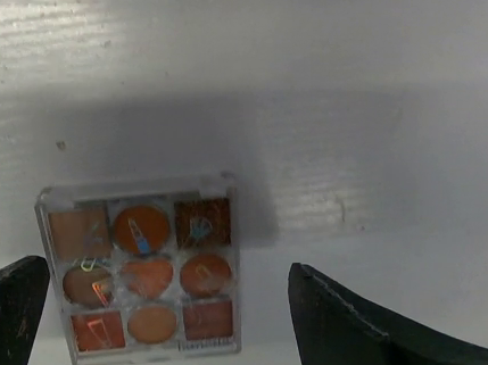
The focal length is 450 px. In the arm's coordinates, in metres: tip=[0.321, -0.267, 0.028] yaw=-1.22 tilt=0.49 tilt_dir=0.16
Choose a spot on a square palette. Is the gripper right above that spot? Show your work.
Square palette: pixel (143, 251)
Spot straight below the gripper: (163, 259)
Gap right in the image ≈ -0.007 m
Gap up in the image ≈ 0.002 m
Image right, in the arm's axes = (cos(yaw), sin(yaw)) = (cos(-1.22), sin(-1.22)) = (0.344, -0.939)
Image up, in the arm's axes = (-sin(yaw), cos(yaw)) = (0.939, 0.344)
Move = gap right × image right + gap up × image up = -0.007 × (0.344, -0.939) + 0.002 × (0.939, 0.344) = (-0.001, 0.007) m
Goal = tip + move = (0.321, -0.267) + (-0.001, 0.007) = (0.320, -0.260) m
Length of the move = √((-0.001)² + 0.007²) = 0.007 m
Lined up (within 0.02 m)? 0.007 < 0.02, so yes
